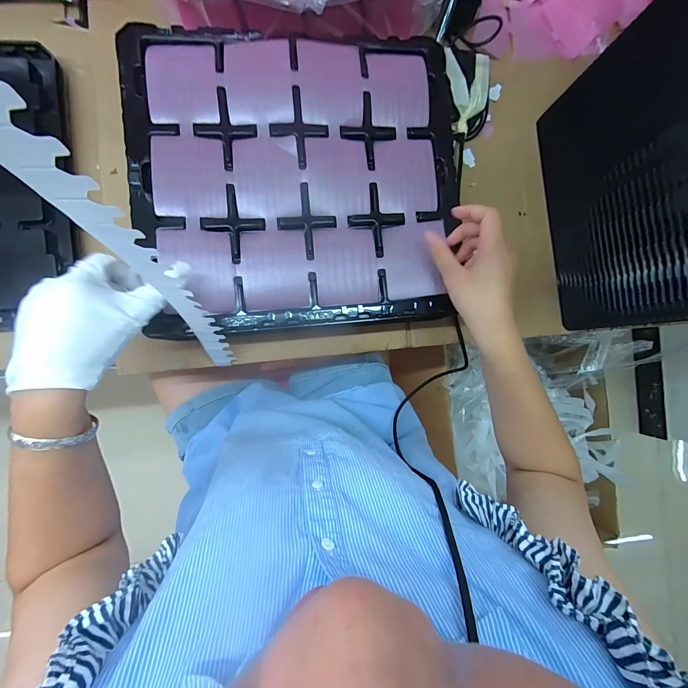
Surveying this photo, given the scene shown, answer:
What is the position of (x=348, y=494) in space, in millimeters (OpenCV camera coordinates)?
(4, 134, 279)

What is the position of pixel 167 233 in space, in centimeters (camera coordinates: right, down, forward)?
(-18.5, -11.5, 32.9)

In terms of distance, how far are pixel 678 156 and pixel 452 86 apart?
0.267 meters

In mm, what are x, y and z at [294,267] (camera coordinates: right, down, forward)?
(-57, -87, 358)

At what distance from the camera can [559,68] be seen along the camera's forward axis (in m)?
0.485

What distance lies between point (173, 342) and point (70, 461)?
16.9 centimetres

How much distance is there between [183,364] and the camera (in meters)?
0.412

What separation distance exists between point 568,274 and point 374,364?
0.327 m

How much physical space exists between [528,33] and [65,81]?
65.6 centimetres

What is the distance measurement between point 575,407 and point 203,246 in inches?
35.99

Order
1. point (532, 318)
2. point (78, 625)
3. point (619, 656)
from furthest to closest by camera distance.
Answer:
point (532, 318)
point (78, 625)
point (619, 656)

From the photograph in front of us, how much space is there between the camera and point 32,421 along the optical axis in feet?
0.810

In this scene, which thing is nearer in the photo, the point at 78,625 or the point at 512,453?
the point at 78,625

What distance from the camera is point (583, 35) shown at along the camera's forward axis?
0.481 m

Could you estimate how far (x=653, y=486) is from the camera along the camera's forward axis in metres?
1.269

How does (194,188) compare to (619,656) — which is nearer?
(619,656)

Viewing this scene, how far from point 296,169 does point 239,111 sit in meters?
0.086

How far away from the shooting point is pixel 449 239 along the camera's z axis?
362 millimetres

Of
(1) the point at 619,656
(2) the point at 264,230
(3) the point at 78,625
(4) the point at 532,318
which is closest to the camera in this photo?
(1) the point at 619,656

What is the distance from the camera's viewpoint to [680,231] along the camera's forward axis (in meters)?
0.320

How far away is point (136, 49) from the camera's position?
1.091 feet

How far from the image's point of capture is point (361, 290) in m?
0.367

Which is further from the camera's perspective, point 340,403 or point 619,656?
point 340,403
